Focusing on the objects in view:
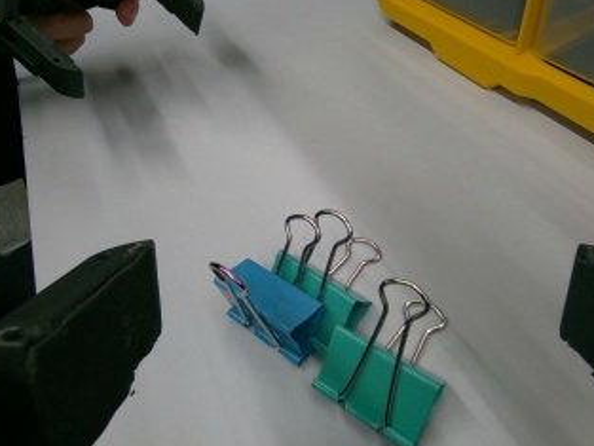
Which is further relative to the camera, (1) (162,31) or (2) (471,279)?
(1) (162,31)

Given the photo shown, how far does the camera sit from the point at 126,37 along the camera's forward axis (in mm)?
401

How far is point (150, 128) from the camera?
297mm

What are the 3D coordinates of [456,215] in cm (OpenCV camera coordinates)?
(7.8, -0.4, 19.9)

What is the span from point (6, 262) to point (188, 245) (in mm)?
248

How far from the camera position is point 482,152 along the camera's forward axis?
0.725ft

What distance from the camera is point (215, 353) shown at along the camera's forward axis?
0.586ft

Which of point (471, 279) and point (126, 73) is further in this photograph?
point (126, 73)

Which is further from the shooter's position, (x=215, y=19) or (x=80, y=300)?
(x=215, y=19)

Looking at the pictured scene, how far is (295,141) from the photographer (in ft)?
0.845

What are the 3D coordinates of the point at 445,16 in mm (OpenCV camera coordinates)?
(99, -139, 270)

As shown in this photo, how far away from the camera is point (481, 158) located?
21.9cm

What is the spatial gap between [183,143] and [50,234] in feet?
0.314

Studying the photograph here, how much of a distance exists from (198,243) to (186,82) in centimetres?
16.6

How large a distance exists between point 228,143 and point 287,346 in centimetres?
14.9

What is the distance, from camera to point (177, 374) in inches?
6.92

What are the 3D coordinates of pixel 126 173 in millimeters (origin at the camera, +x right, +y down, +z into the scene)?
(-109, -32, 269)

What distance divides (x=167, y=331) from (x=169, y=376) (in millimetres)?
22

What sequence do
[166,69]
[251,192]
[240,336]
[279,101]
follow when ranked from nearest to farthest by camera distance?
[240,336], [251,192], [279,101], [166,69]

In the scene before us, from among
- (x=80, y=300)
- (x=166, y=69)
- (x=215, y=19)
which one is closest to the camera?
(x=80, y=300)

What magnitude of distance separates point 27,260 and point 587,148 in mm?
419

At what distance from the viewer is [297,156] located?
0.249m

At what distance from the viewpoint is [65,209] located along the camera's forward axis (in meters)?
0.258
